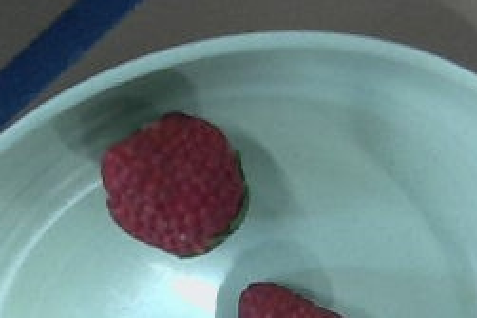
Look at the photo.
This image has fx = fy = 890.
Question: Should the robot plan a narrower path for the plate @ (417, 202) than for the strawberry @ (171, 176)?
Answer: no

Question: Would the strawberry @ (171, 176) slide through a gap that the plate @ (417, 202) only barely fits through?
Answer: yes

